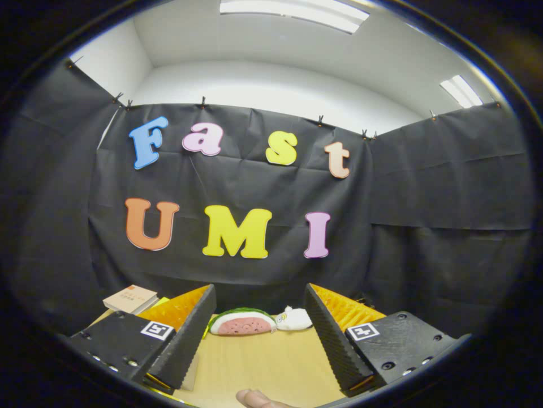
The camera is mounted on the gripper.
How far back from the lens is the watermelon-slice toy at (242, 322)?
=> About 59.3 cm
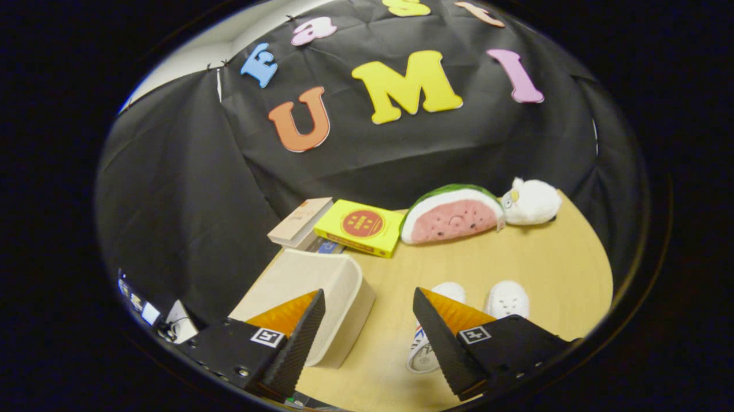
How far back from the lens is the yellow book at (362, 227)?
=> About 54.1 cm
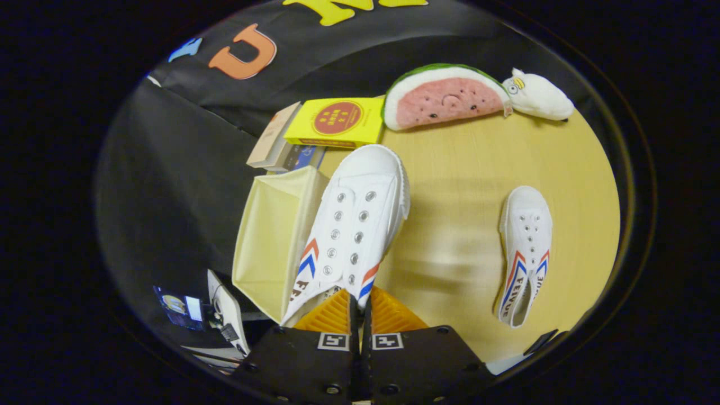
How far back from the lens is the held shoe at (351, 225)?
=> About 13.6 cm
